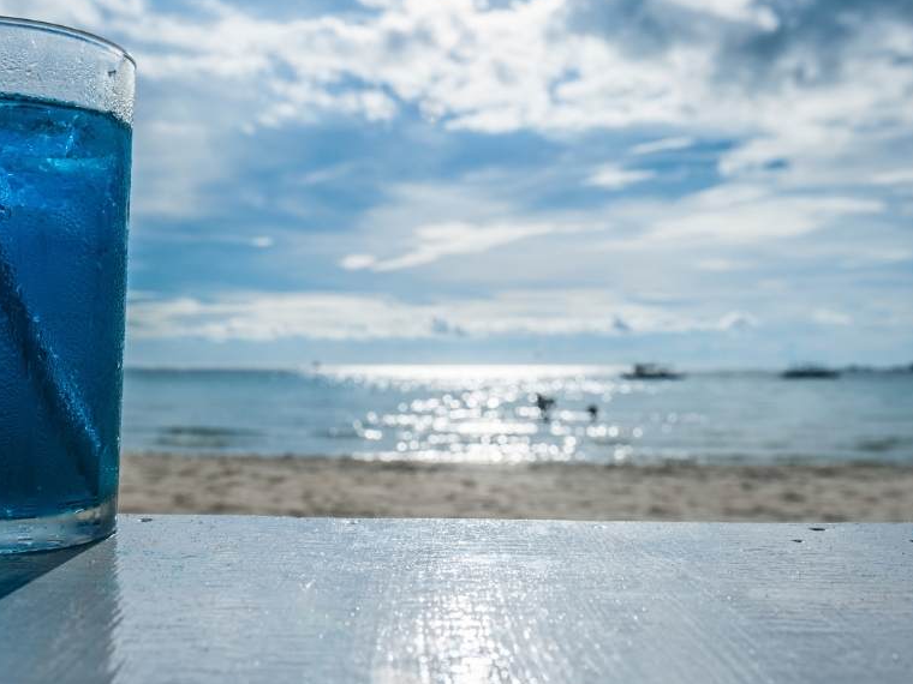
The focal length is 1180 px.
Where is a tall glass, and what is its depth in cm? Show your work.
Position in the image: (9, 283)
Edge pixels: (5, 551), (9, 21)
Span in pixels = sqrt((9 - 5)**2 + (551 - 21)**2) = 530 px
Actual span ~ 14.1 cm
Distance = focal length * actual span / span in pixels = 1180 * 14.1 / 530 = 31.4 cm
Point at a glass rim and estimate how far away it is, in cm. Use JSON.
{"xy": [23, 27], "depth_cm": 31.5}
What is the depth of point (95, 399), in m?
0.32
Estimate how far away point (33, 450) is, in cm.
29.9
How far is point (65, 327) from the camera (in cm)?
31.2
